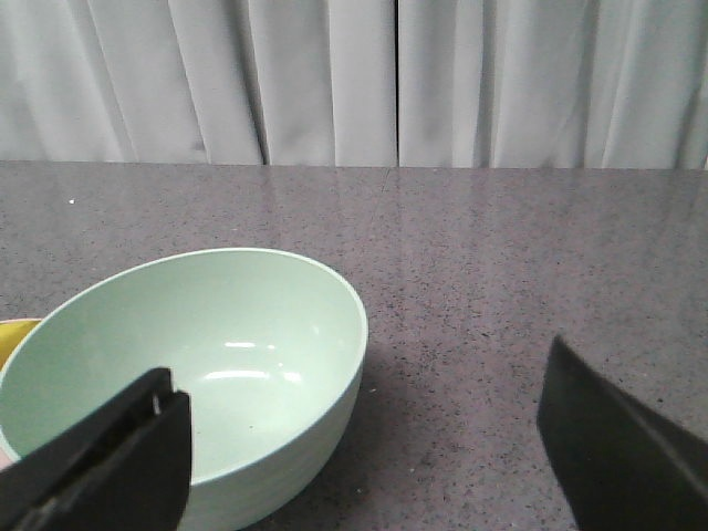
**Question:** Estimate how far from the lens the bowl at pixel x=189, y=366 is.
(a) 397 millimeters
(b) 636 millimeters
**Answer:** a

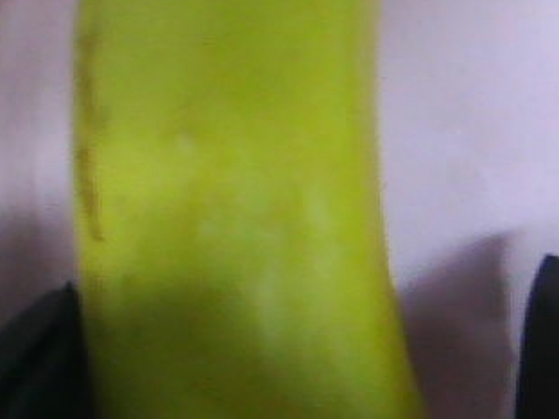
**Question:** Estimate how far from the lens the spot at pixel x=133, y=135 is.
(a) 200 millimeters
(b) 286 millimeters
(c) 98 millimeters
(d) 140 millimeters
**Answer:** c

